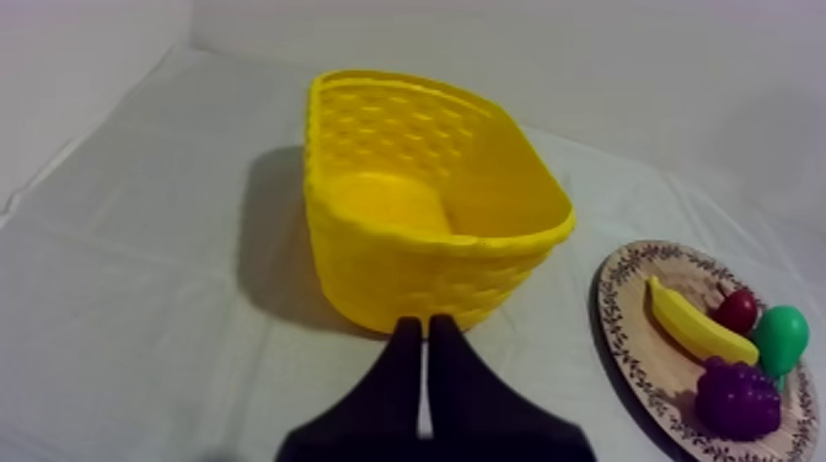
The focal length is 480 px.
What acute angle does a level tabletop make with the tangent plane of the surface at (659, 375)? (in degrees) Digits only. 8
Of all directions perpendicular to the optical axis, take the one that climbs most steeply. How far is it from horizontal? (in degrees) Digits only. 51
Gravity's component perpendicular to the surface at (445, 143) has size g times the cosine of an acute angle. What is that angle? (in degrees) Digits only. 80
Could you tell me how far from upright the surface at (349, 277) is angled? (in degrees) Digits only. 10
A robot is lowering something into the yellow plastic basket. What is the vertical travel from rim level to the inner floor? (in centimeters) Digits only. 11.2
